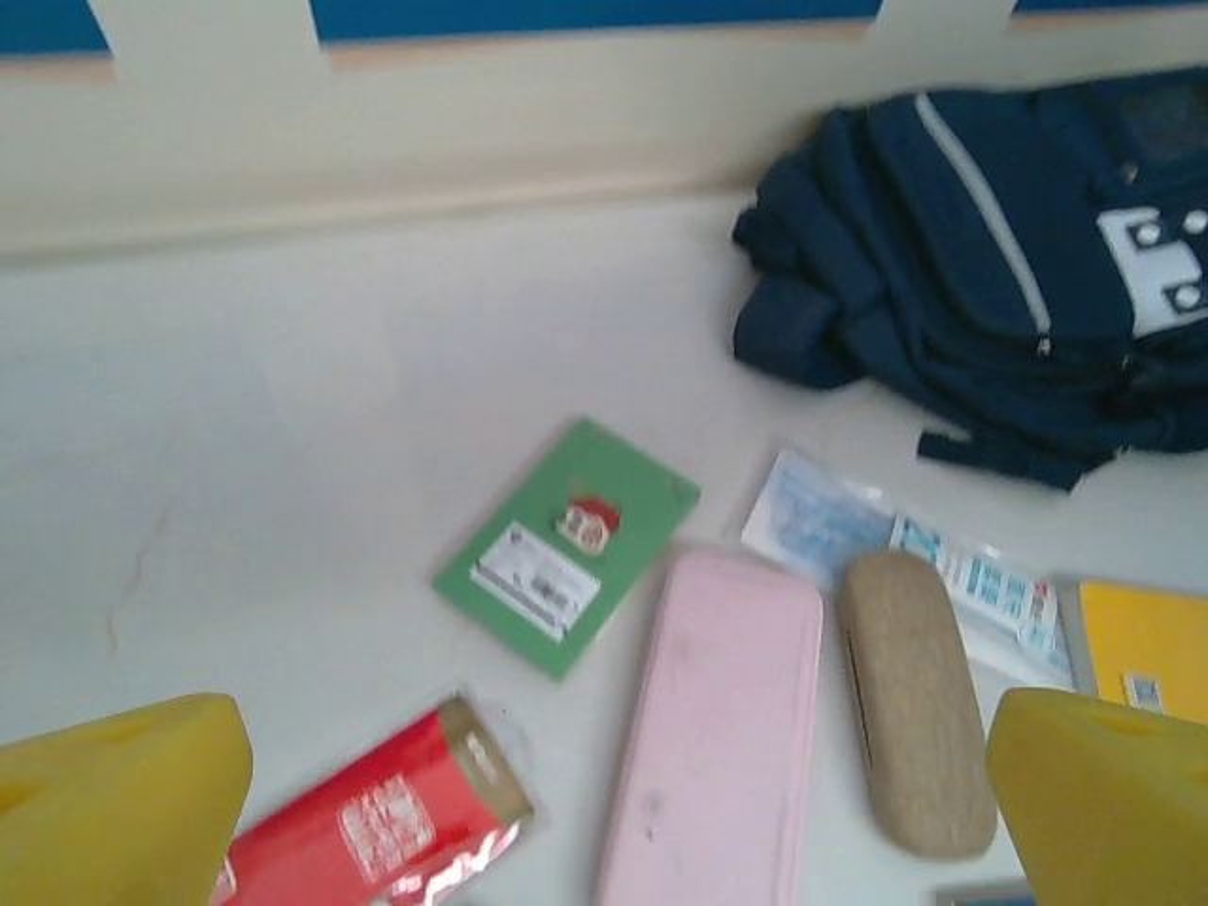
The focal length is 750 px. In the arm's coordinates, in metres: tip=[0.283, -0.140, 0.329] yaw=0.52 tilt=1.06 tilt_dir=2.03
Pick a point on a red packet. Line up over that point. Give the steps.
Red packet: pixel (429, 806)
Going straight down, the gripper lands at: (543, 904)
Error right in the image ≈ -0.058 m
Error up in the image ≈ 0.040 m
Image right, in the arm's axes = (cos(yaw), sin(yaw)) = (cos(0.52), sin(0.52)) = (0.868, 0.497)
Image up, in the arm's axes = (-sin(yaw), cos(yaw)) = (-0.497, 0.868)
Move = error right × image right + error up × image up = -0.058 × (0.868, 0.497) + 0.040 × (-0.497, 0.868) = (-0.070, 0.006) m
New position = tip + move = (0.283, -0.140) + (-0.070, 0.006) = (0.213, -0.134) m
Length of the move = √((-0.070)² + 0.006²) = 0.070 m
Already lined up (within 0.02 m)? 0.070 ≥ 0.02, so no
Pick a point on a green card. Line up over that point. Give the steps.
Green card: pixel (552, 565)
Going straight down, the gripper lands at: (543, 904)
Error right in the image ≈ -0.004 m
Error up in the image ≈ 0.167 m
Image right, in the arm's axes = (cos(yaw), sin(yaw)) = (cos(0.52), sin(0.52)) = (0.868, 0.497)
Image up, in the arm's axes = (-sin(yaw), cos(yaw)) = (-0.497, 0.868)
Move = error right × image right + error up × image up = -0.004 × (0.868, 0.497) + 0.167 × (-0.497, 0.868) = (-0.086, 0.143) m
New position = tip + move = (0.283, -0.140) + (-0.086, 0.143) = (0.197, 0.003) m
Length of the move = √((-0.086)² + 0.143²) = 0.167 m
Already lined up (within 0.02 m)? 0.167 ≥ 0.02, so no
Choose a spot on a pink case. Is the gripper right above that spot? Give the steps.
Pink case: pixel (710, 797)
Going straight down, the gripper lands at: (543, 904)
Error right in the image ≈ 0.076 m
Error up in the image ≈ 0.043 m
Image right, in the arm's axes = (cos(yaw), sin(yaw)) = (cos(0.52), sin(0.52)) = (0.868, 0.497)
Image up, in the arm's axes = (-sin(yaw), cos(yaw)) = (-0.497, 0.868)
Move = error right × image right + error up × image up = 0.076 × (0.868, 0.497) + 0.043 × (-0.497, 0.868) = (0.045, 0.075) m
New position = tip + move = (0.283, -0.140) + (0.045, 0.075) = (0.328, -0.065) m
Length of the move = √(0.045² + 0.075²) = 0.087 m
Lined up (within 0.02 m)? 0.087 ≥ 0.02, so no
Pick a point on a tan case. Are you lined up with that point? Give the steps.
Tan case: pixel (908, 669)
Going straight down, the gripper lands at: (543, 904)
Error right in the image ≈ 0.186 m
Error up in the image ≈ 0.105 m
Image right, in the arm's axes = (cos(yaw), sin(yaw)) = (cos(0.52), sin(0.52)) = (0.868, 0.497)
Image up, in the arm's axes = (-sin(yaw), cos(yaw)) = (-0.497, 0.868)
Move = error right × image right + error up × image up = 0.186 × (0.868, 0.497) + 0.105 × (-0.497, 0.868) = (0.109, 0.184) m
New position = tip + move = (0.283, -0.140) + (0.109, 0.184) = (0.392, 0.044) m
Length of the move = √(0.109² + 0.184²) = 0.214 m
Lined up (within 0.02 m)? 0.214 ≥ 0.02, so no
